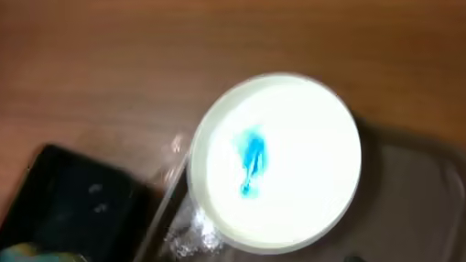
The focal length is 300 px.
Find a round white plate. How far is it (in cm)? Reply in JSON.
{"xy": [275, 163], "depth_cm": 33.4}
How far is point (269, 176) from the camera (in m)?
0.331
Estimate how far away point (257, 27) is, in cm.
41.3
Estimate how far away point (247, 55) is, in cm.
40.2
